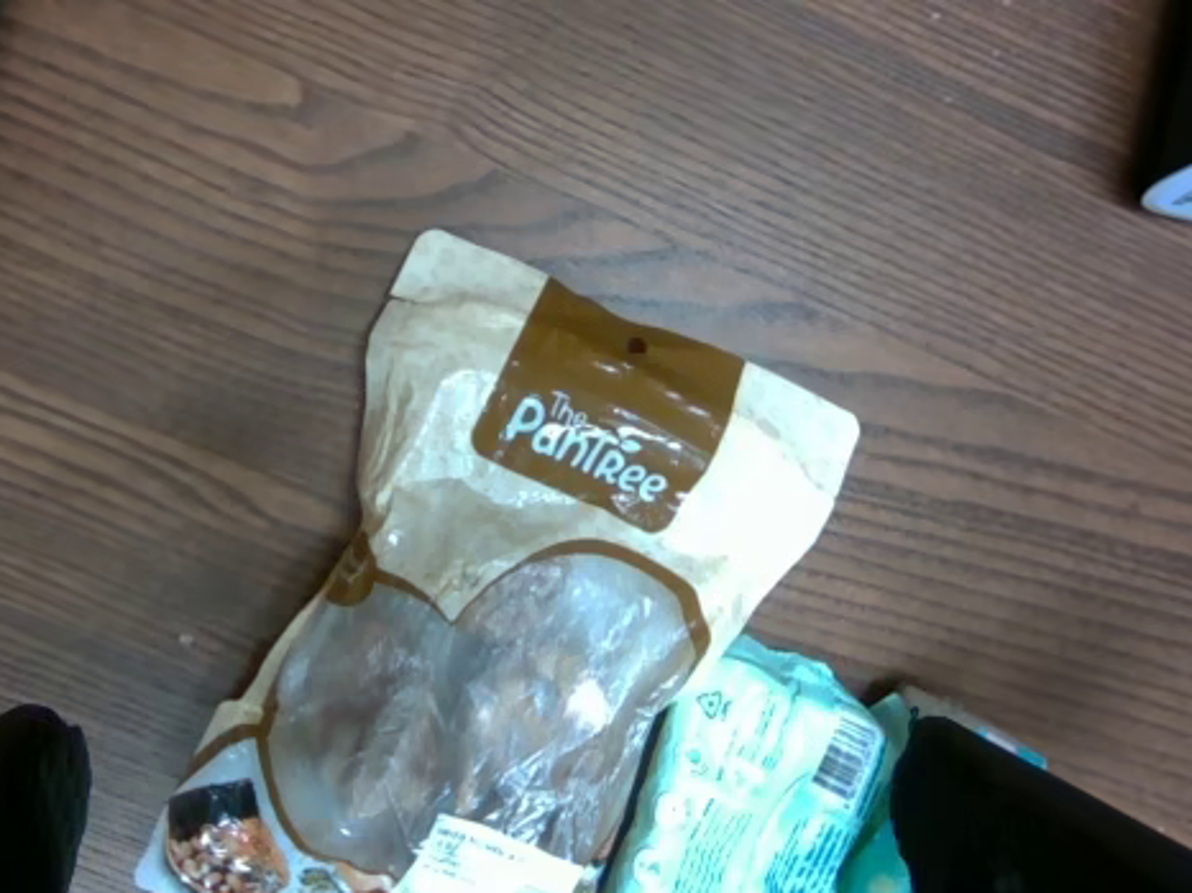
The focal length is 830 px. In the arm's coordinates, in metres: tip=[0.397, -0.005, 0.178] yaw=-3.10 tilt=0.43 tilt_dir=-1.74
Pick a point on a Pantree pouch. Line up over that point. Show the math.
Pantree pouch: at (597, 469)
Where the gripper would land: (426, 560)
Error right in the picture ≈ 0.051 m
Error up in the picture ≈ 0.027 m
Picture right, in the arm's axes = (cos(yaw), sin(yaw)) = (cos(-3.10), sin(-3.10)) = (-0.999, -0.042)
Picture up, in the arm's axes = (-sin(yaw), cos(yaw)) = (0.042, -0.999)
Move = error right × picture right + error up × picture up = 0.051 × (-0.999, -0.042) + 0.027 × (0.042, -0.999) = (-0.050, -0.029) m
Goal = tip + move = (0.397, -0.005) + (-0.050, -0.029) = (0.347, -0.034) m
Length of the move = √((-0.050)² + (-0.029)²) = 0.058 m
Lined up before moving (within 0.02 m)? 0.058 ≥ 0.02, so no
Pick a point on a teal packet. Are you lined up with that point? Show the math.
Teal packet: at (750, 804)
Where the gripper would land: (426, 560)
Error right in the picture ≈ 0.107 m
Error up in the picture ≈ -0.083 m
Picture right, in the arm's axes = (cos(yaw), sin(yaw)) = (cos(-3.10), sin(-3.10)) = (-0.999, -0.042)
Picture up, in the arm's axes = (-sin(yaw), cos(yaw)) = (0.042, -0.999)
Move = error right × picture right + error up × picture up = 0.107 × (-0.999, -0.042) + (-0.083) × (0.042, -0.999) = (-0.110, 0.078) m
Goal = tip + move = (0.397, -0.005) + (-0.110, 0.078) = (0.287, 0.073) m
Length of the move = √((-0.110)² + 0.078²) = 0.135 m
Lined up (within 0.02 m)? 0.135 ≥ 0.02, so no
